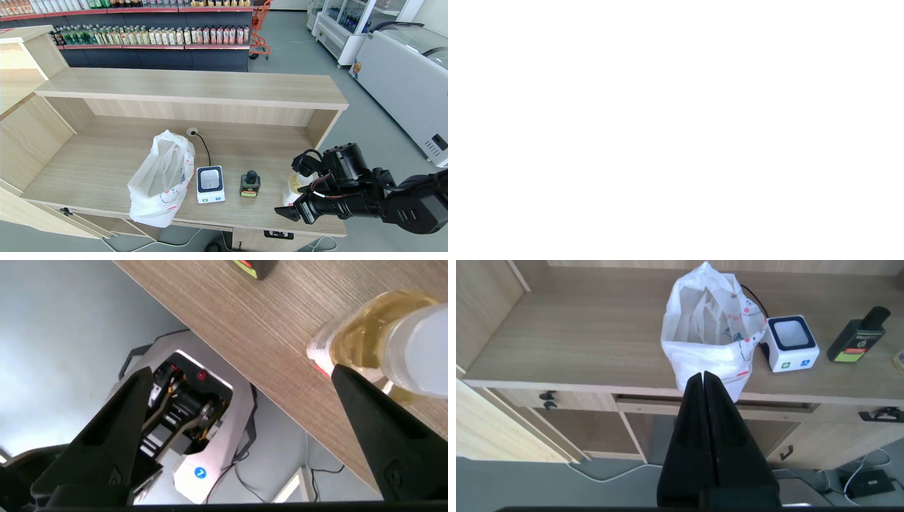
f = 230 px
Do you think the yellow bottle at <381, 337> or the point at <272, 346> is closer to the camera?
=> yellow bottle at <381, 337>
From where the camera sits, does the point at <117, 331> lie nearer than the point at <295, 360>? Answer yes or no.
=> no
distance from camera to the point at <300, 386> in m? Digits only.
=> 0.285
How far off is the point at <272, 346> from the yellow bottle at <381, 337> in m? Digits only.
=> 0.164
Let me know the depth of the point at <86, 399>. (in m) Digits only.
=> 1.246
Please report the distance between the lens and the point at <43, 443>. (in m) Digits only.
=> 1.342
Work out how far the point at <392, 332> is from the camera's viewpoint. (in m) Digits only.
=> 0.114
